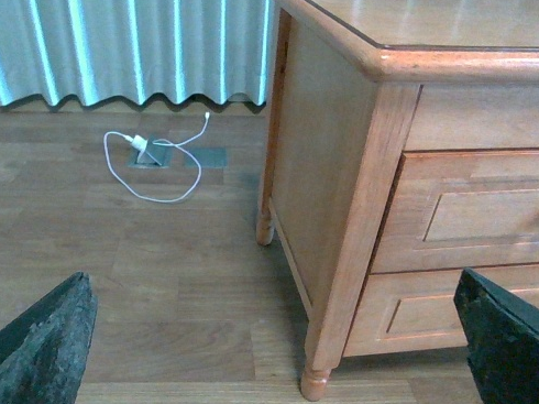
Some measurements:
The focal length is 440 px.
Looking at this frame, how far are the fingertips from the drawer near (464,208)?
=> about 417 mm
